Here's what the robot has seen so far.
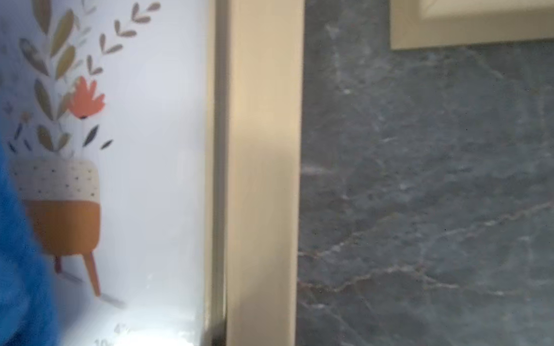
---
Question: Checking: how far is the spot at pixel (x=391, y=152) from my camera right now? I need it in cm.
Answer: The depth is 9.8 centimetres.

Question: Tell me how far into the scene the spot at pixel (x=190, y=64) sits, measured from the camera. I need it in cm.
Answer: Roughly 9.4 centimetres from the viewpoint.

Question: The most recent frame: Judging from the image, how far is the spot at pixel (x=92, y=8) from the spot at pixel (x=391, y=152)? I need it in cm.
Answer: I'd say 9.3 centimetres.

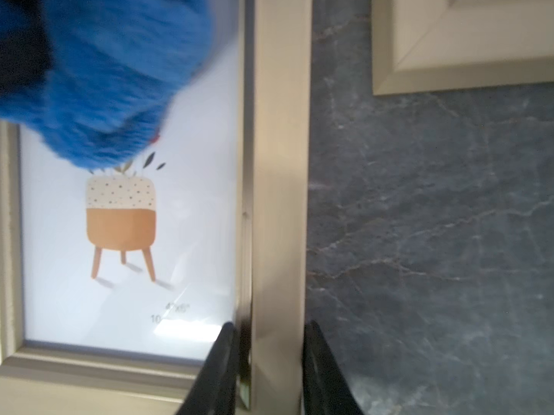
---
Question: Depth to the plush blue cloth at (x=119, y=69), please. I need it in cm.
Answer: 6.6 centimetres.

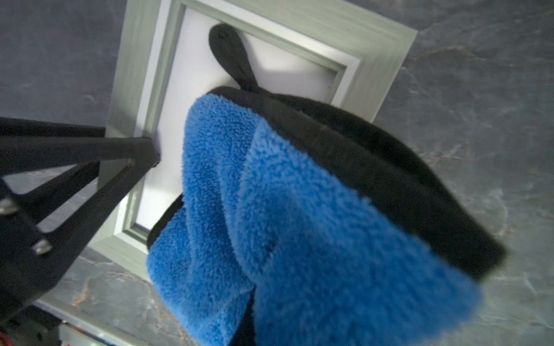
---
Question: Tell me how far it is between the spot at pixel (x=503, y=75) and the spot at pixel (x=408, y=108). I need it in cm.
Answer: Somewhere around 4.4 centimetres.

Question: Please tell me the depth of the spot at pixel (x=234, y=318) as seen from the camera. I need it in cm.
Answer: The camera is 7.7 centimetres from the spot at pixel (x=234, y=318).

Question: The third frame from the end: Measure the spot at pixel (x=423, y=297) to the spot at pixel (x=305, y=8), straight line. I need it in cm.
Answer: I get 8.2 centimetres.

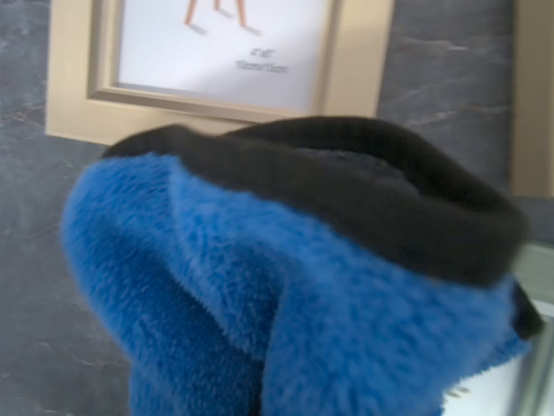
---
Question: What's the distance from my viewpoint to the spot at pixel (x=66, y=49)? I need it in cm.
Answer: It's roughly 11.9 centimetres from the lens.

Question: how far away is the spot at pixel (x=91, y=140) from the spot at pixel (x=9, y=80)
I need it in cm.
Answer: 8.9 centimetres or so.

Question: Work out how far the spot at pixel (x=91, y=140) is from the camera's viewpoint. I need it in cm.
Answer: I'd say 12.2 centimetres.

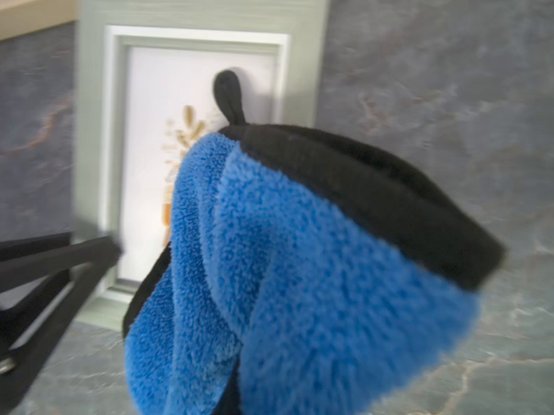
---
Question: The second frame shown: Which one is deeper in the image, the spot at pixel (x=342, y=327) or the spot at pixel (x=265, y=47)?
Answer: The spot at pixel (x=342, y=327) sits farther back.

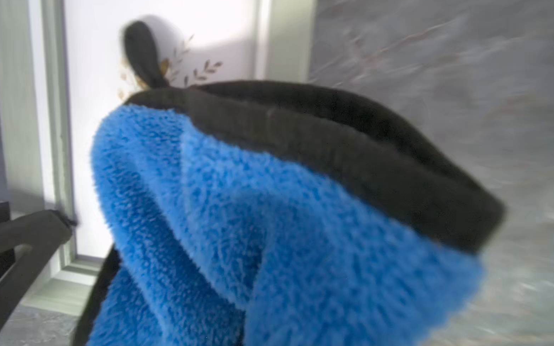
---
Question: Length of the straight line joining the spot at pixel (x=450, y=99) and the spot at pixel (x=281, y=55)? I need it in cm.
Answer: That's roughly 8.0 centimetres.

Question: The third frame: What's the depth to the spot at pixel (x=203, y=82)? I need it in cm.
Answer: It's 11.1 centimetres away.

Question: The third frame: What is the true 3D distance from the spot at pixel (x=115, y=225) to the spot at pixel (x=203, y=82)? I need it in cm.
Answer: roughly 11.4 centimetres

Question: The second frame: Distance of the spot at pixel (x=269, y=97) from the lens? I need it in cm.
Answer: The camera is 8.1 centimetres from the spot at pixel (x=269, y=97).

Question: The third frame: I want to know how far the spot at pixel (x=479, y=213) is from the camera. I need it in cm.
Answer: Somewhere near 11.1 centimetres.

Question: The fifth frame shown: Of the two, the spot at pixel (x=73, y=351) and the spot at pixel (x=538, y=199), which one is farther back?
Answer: I'd go with the spot at pixel (x=73, y=351).

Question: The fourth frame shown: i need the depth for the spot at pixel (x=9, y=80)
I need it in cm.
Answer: Around 16.0 centimetres.

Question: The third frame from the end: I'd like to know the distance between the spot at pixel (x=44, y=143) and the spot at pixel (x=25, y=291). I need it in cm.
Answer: It's about 8.5 centimetres.

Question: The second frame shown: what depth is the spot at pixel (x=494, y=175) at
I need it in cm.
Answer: Its depth is about 9.3 centimetres.

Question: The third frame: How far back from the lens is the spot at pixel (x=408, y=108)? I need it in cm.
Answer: I'd estimate 10.8 centimetres.

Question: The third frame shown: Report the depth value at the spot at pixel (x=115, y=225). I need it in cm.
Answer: It's about 13.7 centimetres away.

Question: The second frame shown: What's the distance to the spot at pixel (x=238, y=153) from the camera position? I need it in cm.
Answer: The spot at pixel (x=238, y=153) sits about 9.6 centimetres away.

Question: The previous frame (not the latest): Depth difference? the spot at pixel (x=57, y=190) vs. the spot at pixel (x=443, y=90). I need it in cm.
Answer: The spot at pixel (x=57, y=190) is farther by 3.7 centimetres.

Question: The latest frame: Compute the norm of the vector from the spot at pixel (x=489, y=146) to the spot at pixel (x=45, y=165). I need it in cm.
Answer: Roughly 22.3 centimetres in a straight line.

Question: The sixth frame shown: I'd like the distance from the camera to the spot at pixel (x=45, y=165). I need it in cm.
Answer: 12.4 centimetres or so.

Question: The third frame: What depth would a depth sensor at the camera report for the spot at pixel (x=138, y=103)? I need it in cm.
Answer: 11.2 centimetres, roughly.

